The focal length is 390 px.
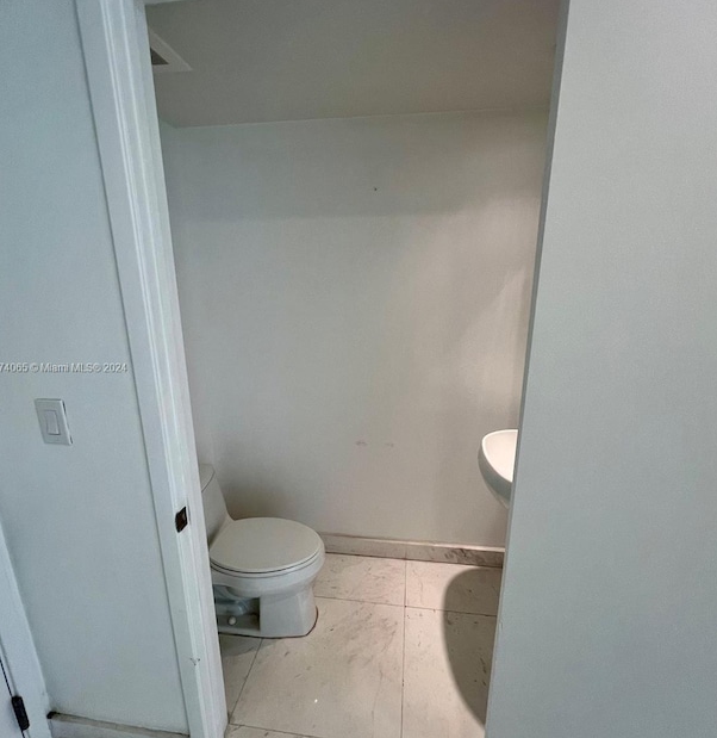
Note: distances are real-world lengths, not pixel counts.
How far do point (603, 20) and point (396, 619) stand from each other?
1973mm

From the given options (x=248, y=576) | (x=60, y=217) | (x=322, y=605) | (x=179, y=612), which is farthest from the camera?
(x=322, y=605)

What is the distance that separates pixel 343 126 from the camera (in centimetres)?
156

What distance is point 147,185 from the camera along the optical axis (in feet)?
2.68

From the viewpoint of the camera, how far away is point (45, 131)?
78 cm

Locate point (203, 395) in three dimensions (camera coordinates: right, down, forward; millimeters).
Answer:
(-776, 131, 1917)

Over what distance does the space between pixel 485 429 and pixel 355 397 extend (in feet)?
2.05

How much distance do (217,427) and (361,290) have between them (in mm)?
1016

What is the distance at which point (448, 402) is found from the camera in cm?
180

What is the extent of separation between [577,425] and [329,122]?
146 cm

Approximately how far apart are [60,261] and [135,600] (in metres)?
0.91

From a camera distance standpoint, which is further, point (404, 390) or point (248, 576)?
point (404, 390)

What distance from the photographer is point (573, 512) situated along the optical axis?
0.85 meters

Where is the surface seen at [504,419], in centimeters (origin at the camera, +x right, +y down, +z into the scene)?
(67, 23, 179)

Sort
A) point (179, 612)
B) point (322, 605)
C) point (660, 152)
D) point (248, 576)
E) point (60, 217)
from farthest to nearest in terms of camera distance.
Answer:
1. point (322, 605)
2. point (248, 576)
3. point (179, 612)
4. point (60, 217)
5. point (660, 152)

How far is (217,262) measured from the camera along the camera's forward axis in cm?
175

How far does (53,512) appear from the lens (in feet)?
3.38

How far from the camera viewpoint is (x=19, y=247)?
85cm

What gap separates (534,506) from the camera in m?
0.86

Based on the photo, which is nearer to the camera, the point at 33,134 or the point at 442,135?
the point at 33,134

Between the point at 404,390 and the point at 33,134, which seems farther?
the point at 404,390

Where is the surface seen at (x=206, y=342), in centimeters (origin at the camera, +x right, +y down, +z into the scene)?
(-74, -13, 186)

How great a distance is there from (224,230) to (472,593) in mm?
2012
